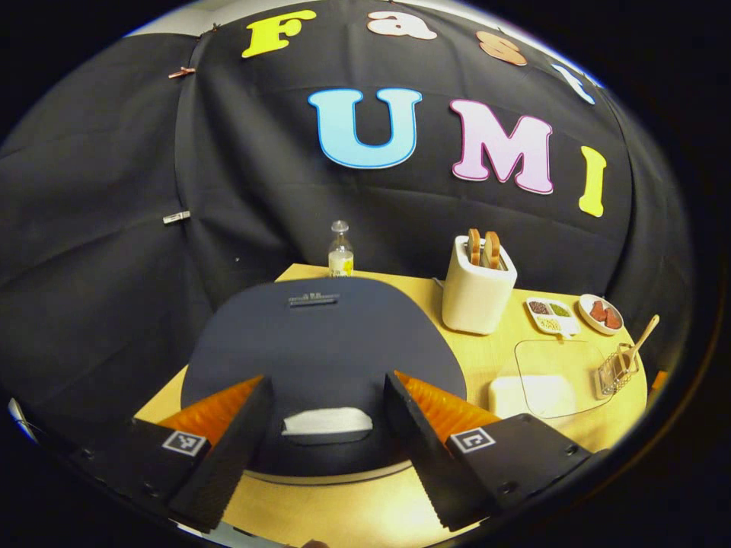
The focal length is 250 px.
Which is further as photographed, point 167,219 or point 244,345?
point 167,219

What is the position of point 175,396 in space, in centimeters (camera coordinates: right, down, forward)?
(-31.6, 24.4, 26.9)

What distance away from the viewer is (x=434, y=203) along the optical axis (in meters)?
0.651

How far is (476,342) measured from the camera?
0.463 meters

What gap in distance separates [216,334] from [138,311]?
653 millimetres

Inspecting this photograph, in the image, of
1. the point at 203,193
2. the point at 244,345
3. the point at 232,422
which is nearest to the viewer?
the point at 232,422

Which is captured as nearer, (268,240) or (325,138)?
(325,138)

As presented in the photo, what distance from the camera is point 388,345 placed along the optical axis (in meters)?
0.183

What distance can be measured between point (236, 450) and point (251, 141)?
0.835 metres

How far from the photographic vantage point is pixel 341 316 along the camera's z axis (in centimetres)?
20.8

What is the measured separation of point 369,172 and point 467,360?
58.2 cm

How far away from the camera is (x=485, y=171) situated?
1.914ft

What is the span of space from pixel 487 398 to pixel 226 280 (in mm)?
878

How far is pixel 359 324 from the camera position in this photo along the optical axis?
20.0cm

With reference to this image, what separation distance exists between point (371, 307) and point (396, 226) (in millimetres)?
519

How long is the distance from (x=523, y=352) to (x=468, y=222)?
43.1cm

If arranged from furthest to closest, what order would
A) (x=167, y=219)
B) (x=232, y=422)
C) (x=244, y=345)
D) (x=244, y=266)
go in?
(x=244, y=266)
(x=167, y=219)
(x=244, y=345)
(x=232, y=422)

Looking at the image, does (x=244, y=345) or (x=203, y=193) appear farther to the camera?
(x=203, y=193)

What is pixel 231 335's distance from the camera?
6.93 inches

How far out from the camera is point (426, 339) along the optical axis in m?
0.189

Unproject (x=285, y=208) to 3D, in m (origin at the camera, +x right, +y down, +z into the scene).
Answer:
(-0.243, -0.231, 0.696)

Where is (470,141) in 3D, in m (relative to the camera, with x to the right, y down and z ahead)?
(0.316, -0.422, 0.547)

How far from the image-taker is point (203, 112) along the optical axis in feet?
1.729
